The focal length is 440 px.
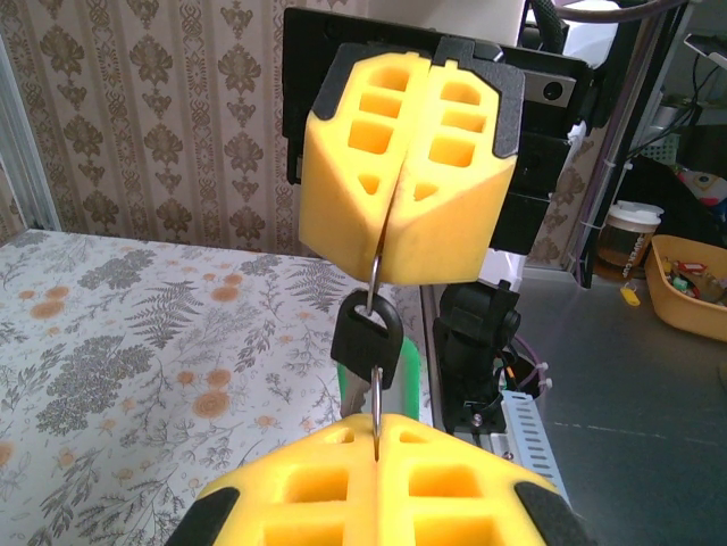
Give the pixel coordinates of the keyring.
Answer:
[375,271]

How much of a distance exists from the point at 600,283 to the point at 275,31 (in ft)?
2.295

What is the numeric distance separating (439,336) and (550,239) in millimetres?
392

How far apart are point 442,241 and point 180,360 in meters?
0.537

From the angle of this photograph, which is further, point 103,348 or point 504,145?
point 103,348

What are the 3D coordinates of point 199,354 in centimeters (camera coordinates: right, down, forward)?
(-21.7, 10.4, 56.9)

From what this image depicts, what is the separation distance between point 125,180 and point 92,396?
0.458 m

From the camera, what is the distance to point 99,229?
0.866 meters

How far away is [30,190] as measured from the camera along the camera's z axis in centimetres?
80.2

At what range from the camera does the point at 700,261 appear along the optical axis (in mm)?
836

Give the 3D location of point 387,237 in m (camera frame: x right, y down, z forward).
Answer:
(0.004, -0.007, 0.089)

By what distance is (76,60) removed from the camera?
70.0 centimetres

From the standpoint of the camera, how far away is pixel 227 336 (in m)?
0.602

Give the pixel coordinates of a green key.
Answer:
(406,366)

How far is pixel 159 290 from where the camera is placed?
67.4 centimetres

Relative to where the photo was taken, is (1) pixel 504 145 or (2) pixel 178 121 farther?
(2) pixel 178 121

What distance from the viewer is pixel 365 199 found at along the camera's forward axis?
91mm

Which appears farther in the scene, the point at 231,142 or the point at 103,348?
the point at 231,142

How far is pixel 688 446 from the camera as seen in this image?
51.5cm

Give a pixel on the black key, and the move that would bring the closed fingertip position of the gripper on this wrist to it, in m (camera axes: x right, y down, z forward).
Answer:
(368, 337), offset (-0.002, -0.020, 0.006)
